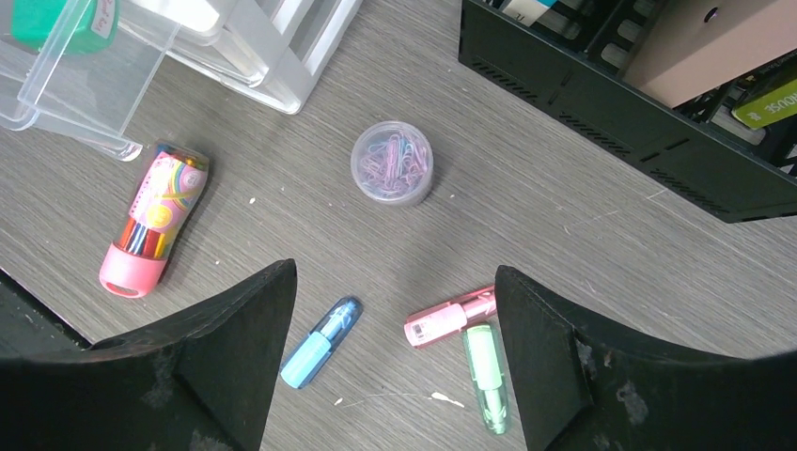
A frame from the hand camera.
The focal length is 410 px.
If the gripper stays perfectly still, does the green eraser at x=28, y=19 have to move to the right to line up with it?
yep
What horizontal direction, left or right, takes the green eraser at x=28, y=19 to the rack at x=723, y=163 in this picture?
right
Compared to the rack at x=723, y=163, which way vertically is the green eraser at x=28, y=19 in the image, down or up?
up
